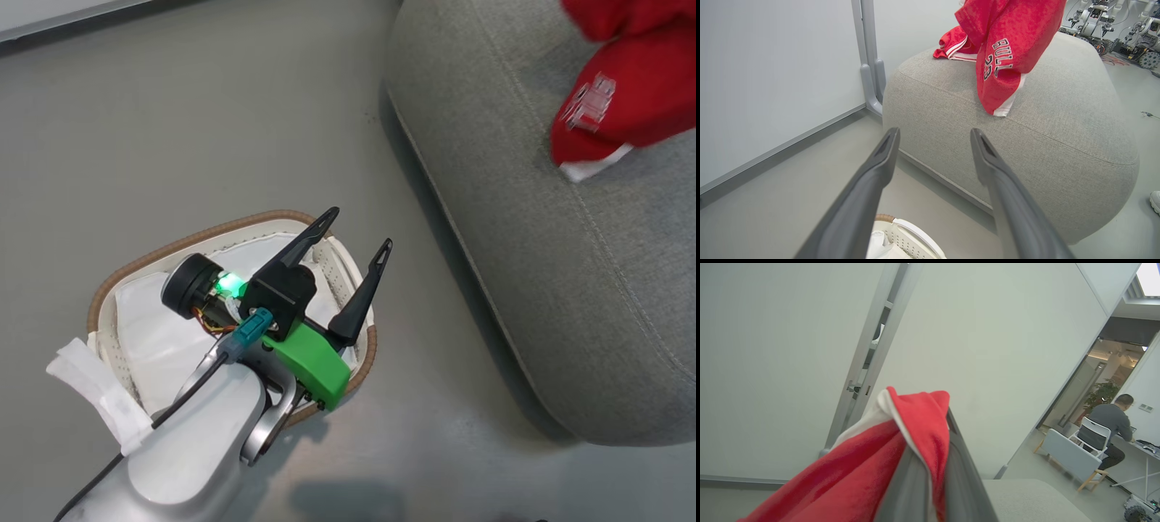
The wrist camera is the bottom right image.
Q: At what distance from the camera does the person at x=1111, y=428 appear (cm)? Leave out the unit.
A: 204.3
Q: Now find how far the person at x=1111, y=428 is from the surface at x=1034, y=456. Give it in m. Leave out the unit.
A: 1.021
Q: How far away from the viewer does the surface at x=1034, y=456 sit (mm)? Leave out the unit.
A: 2101
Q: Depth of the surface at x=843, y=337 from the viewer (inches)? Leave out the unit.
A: 18.9
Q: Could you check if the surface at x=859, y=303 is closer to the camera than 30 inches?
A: yes
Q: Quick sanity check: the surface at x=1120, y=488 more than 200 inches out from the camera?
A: no
